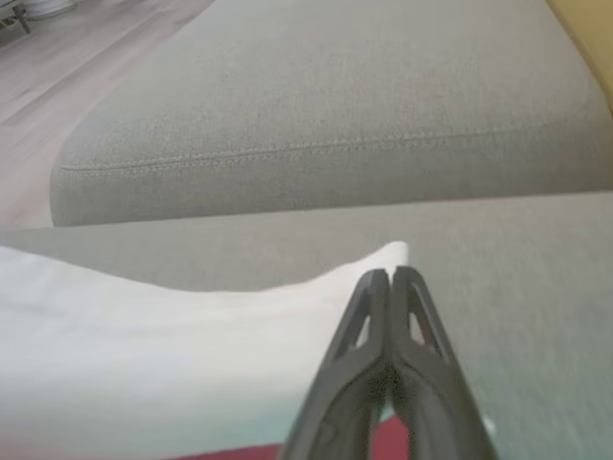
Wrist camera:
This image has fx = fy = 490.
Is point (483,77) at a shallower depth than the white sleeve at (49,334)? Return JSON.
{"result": false}

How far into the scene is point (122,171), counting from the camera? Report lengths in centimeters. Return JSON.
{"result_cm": 47.4}

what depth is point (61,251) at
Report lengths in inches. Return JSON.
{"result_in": 12.5}

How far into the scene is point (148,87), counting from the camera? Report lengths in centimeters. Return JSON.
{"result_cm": 54.5}

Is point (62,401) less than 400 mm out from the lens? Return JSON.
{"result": true}

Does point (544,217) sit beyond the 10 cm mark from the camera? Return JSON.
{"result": true}

